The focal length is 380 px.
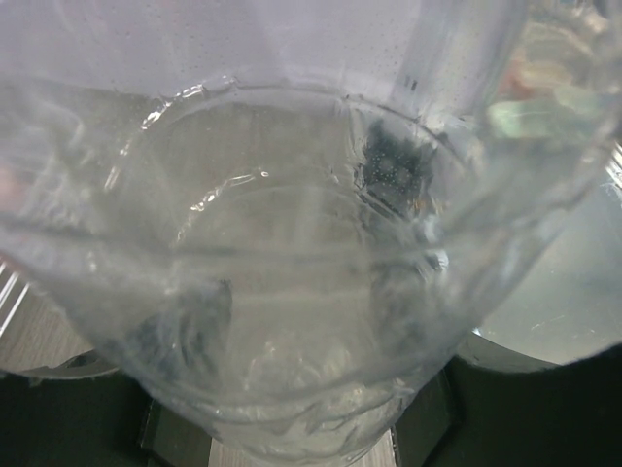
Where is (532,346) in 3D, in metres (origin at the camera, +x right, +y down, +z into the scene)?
(0.263, 0.133, 0.451)

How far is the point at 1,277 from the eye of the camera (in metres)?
0.413

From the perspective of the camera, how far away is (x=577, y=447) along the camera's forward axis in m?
0.030

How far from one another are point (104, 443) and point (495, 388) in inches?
1.30

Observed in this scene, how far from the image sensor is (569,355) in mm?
447

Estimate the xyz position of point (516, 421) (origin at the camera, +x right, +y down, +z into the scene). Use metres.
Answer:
(0.017, 0.016, 0.032)

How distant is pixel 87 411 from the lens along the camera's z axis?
0.105 ft

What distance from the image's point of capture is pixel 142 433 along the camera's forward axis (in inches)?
1.17

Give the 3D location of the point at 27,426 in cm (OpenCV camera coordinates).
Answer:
(-2.3, 1.5, 3.0)

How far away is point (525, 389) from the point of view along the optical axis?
3.3 cm

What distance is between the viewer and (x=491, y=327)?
18.08 inches

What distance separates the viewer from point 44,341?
382 millimetres

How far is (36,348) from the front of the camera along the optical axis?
14.85 inches
